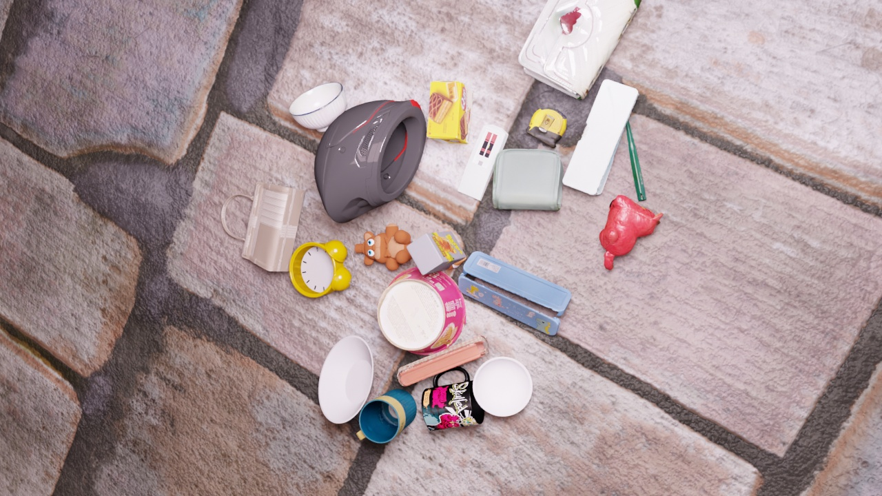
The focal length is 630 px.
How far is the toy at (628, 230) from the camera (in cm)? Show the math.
Edge pixels: (638, 203), (606, 269)
Actual size ≈ 12.7 cm
Size in the image = sqrt((638 - 606)^2 + (269 - 203)^2) = 73 px
Distance from the camera = focal length * actual size / size in the image = 630 * 12.7 / 73 = 109.6 cm
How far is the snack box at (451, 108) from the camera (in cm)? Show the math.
Edge pixels: (449, 81), (449, 142)
Actual size ≈ 11.6 cm
Size in the image = 142 - 81 = 61 px
Distance from the camera = focal length * actual size / size in the image = 630 * 11.6 / 61 = 119.8 cm
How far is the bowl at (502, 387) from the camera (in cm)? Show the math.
Edge pixels: (472, 387), (532, 387)
Actual size ≈ 11.4 cm
Size in the image = 532 - 472 = 60 px
Distance from the camera = focal length * actual size / size in the image = 630 * 11.4 / 60 = 119.7 cm
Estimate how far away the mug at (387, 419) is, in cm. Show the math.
Edge pixels: (359, 438), (411, 394)
Actual size ≈ 13.2 cm
Size in the image = sqrt((411 - 359)^2 + (438 - 394)^2) = 68 px
Distance from the camera = focal length * actual size / size in the image = 630 * 13.2 / 68 = 122.3 cm
